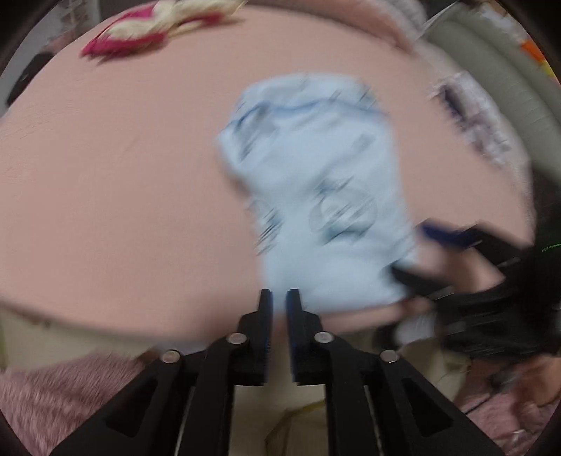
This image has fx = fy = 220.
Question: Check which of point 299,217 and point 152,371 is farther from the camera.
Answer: point 299,217

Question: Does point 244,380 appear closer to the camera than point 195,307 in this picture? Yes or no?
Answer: yes

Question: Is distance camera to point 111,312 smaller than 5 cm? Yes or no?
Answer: no

